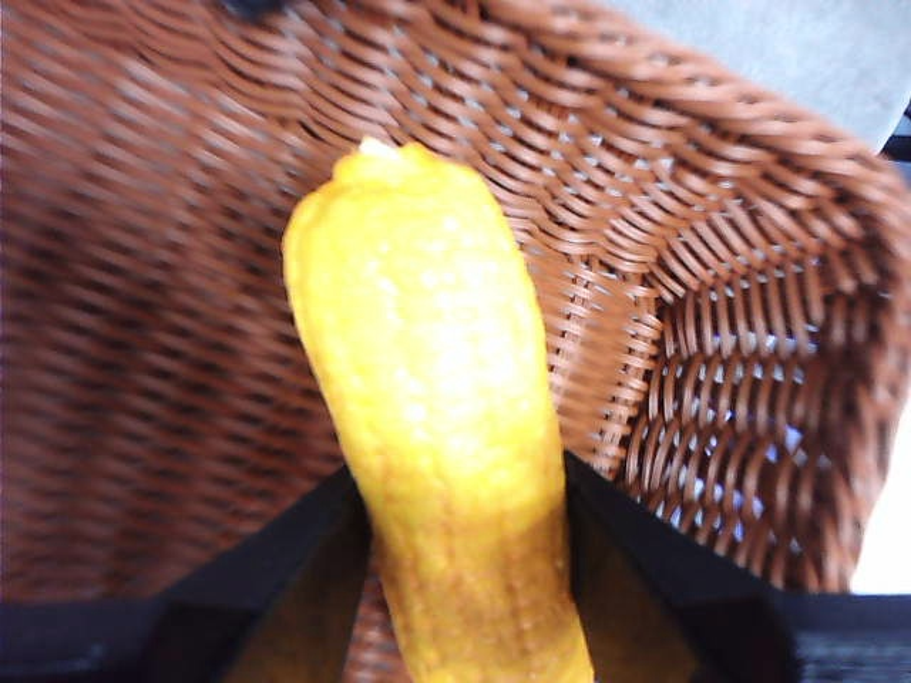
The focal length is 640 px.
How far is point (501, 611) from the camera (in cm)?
11.1
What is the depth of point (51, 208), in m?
0.170
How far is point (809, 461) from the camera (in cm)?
16.7
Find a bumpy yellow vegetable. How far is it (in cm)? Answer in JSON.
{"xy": [413, 292], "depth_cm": 9.5}
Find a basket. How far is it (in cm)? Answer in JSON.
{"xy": [716, 241], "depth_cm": 19.4}
